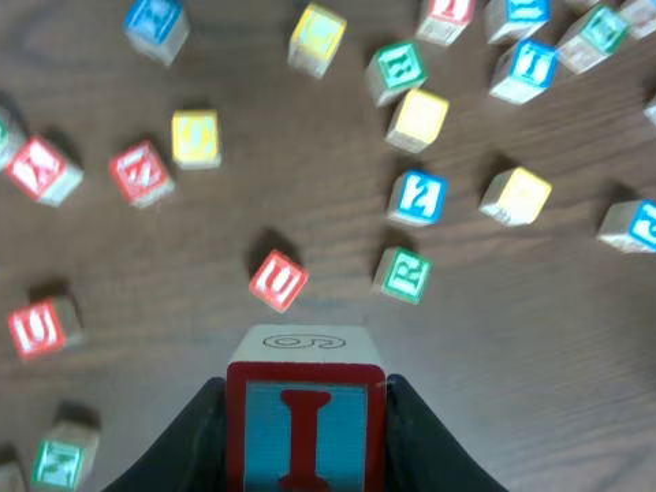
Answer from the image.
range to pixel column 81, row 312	308 mm
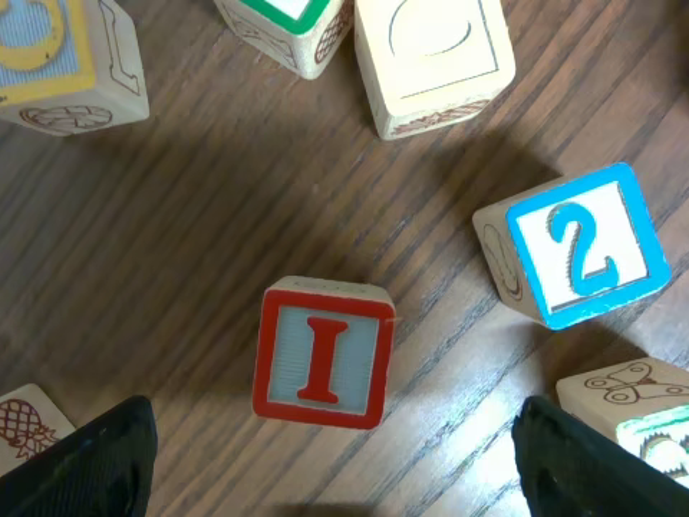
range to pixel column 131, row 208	134 mm
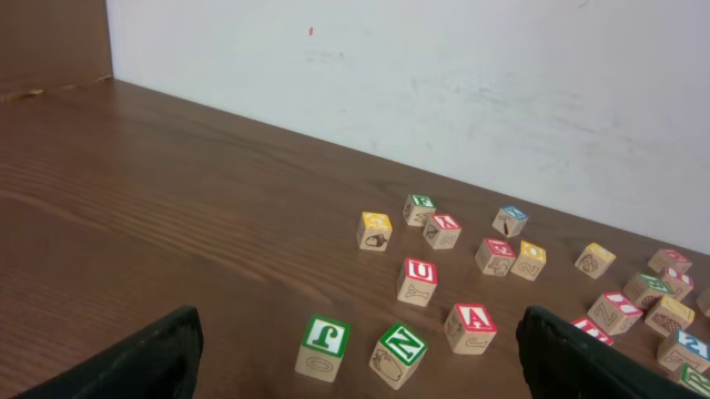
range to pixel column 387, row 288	357 mm
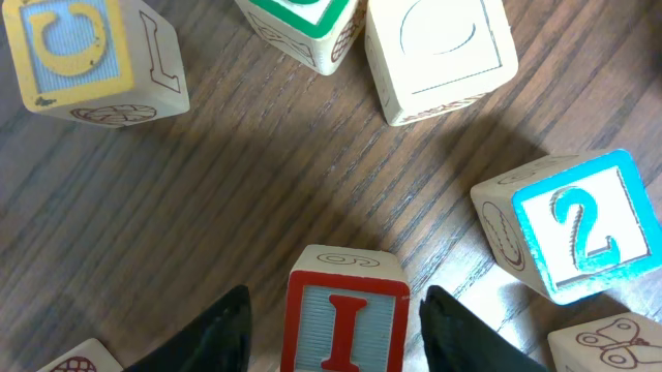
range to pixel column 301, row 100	112 mm
